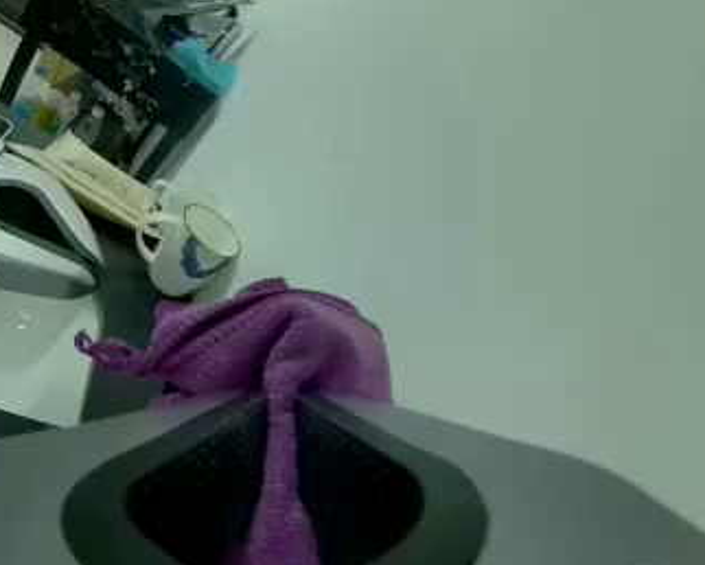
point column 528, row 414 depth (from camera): 0.152 m
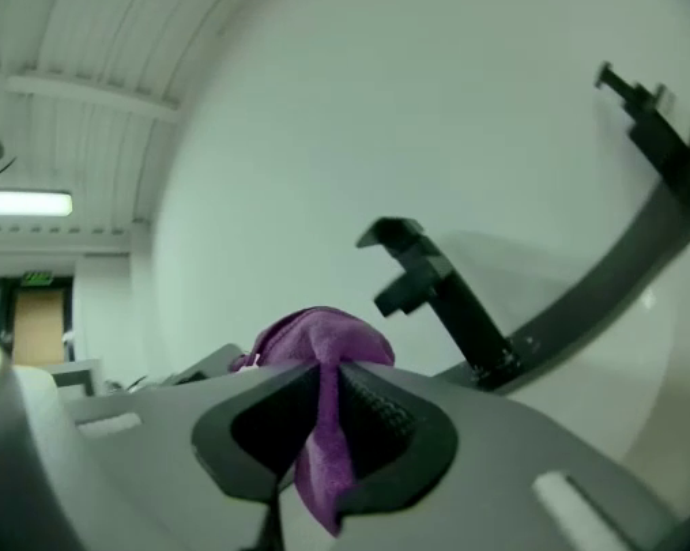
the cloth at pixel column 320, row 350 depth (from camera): 0.111 m
